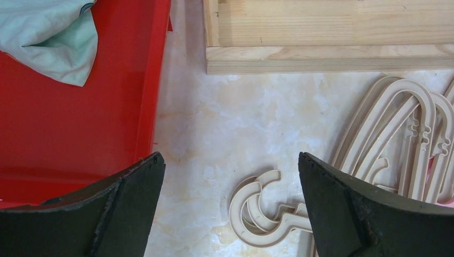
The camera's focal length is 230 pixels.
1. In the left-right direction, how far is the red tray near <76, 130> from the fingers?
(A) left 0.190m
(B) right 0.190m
A
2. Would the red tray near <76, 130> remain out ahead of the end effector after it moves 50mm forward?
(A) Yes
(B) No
A
